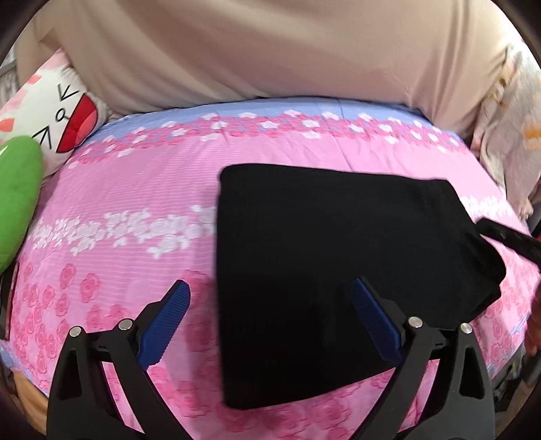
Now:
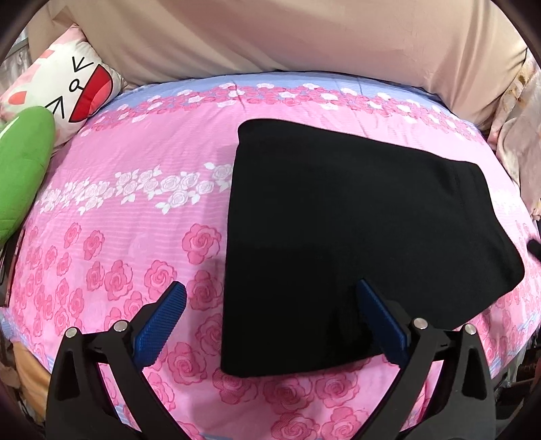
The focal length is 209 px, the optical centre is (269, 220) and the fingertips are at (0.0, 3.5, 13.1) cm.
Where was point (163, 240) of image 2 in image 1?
[158, 286]
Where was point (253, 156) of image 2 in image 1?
[237, 200]
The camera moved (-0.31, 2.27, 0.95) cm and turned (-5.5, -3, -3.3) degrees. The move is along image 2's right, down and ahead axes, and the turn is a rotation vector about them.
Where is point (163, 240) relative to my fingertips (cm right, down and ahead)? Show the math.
Match in image 1: (158, 286)
Lens distortion: too large to triangulate
Depth by eye ~ 18.3 cm
Right of the camera ~ -10.2 cm
Down from the camera ~ 1.9 cm
Offset = (right, down, depth) - fingertips = (-10.2, 1.9, 18.3) - (0.0, 3.5, 13.1) = (-10.2, -1.6, 5.2) cm
If I closed now, would that point be between the fingertips? no
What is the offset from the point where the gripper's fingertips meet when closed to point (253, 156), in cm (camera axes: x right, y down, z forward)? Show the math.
Match in image 1: (237, 200)
Lens distortion: too large to triangulate
Depth by eye ~ 20.3 cm
Right of the camera ~ -1.6 cm
Down from the camera ~ -6.5 cm
Offset = (right, down, depth) - fingertips = (-1.6, -6.5, 20.3) - (0.0, 3.5, 13.1) = (-1.6, -10.0, 7.2) cm
If I closed now, would that point be between the fingertips? no
